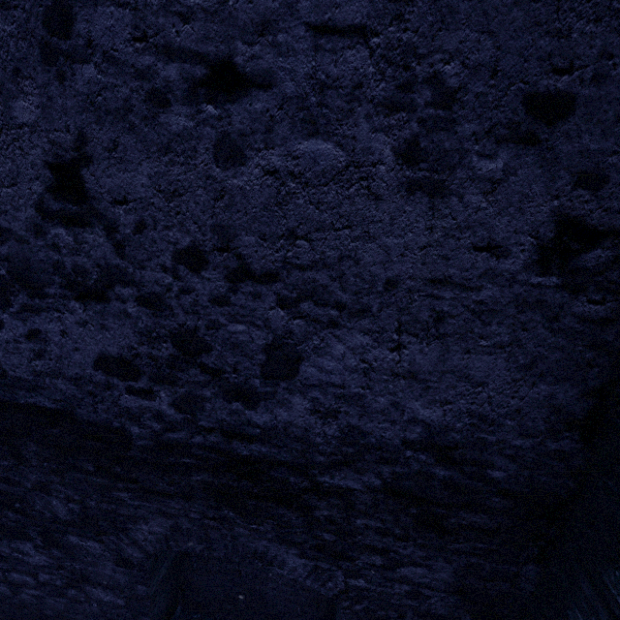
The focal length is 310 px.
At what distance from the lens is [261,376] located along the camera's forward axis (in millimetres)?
1748

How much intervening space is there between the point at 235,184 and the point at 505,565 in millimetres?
2664

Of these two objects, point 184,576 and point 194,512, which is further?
point 184,576

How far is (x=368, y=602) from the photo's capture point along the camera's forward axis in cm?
209

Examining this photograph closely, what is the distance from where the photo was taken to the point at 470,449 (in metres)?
1.70

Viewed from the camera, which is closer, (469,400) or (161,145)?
(161,145)

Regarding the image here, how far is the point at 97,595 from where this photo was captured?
2.44m

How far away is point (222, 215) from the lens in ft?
5.06

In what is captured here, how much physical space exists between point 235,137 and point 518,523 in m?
2.58

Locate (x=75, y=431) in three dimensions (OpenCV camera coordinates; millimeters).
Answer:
(-1536, 795, 2027)

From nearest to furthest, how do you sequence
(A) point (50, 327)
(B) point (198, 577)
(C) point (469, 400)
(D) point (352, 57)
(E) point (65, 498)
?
(D) point (352, 57), (C) point (469, 400), (A) point (50, 327), (E) point (65, 498), (B) point (198, 577)

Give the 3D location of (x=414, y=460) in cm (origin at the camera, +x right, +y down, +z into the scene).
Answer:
(59, 86, 176)

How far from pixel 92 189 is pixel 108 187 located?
3.5 inches

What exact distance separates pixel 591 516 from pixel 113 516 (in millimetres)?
2920

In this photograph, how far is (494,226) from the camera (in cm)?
140

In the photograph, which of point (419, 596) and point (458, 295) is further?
point (419, 596)

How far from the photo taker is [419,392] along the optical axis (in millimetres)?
1652

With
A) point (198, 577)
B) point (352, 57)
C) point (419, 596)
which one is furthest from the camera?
point (198, 577)

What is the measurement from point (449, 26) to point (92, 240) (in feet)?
6.32

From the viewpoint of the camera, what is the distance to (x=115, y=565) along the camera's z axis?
2.32m

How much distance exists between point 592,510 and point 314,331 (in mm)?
1698

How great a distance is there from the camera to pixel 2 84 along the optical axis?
1.54m

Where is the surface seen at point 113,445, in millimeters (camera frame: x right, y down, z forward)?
(-1276, 879, 2016)
